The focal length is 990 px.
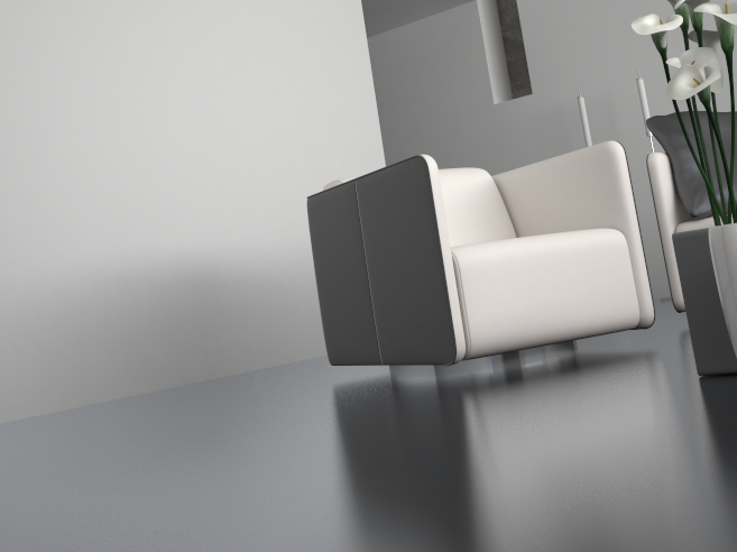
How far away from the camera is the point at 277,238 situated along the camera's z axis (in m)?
5.04

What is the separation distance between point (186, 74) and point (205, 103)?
171 mm

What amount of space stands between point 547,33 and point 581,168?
11.9 ft

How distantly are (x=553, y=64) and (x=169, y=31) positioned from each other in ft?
9.91

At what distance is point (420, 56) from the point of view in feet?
24.0

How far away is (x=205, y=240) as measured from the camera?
465 centimetres

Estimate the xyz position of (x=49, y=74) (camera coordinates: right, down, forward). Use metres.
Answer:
(-1.34, -0.84, 4.06)

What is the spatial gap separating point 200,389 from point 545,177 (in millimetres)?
1616

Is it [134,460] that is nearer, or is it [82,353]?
[134,460]

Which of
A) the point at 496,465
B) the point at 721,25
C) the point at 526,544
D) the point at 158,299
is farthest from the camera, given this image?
the point at 158,299

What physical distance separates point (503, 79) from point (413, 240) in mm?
4451

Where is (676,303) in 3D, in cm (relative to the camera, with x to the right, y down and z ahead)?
(115, 10, 375)

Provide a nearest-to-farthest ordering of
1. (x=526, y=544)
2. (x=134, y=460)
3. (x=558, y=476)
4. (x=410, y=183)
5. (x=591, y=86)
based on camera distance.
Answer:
(x=526, y=544) → (x=558, y=476) → (x=134, y=460) → (x=410, y=183) → (x=591, y=86)

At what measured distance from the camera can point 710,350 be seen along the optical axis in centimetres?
218

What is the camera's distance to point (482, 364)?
308cm

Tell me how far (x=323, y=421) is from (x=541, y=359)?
0.98 m

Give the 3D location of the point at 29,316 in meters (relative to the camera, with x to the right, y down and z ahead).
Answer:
(-1.33, 0.16, 3.88)

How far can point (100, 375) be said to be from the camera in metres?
4.11

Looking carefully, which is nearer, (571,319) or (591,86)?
(571,319)

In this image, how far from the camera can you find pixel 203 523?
1398mm

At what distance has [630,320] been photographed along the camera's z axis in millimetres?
3133

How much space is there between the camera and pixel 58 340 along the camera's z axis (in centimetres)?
397
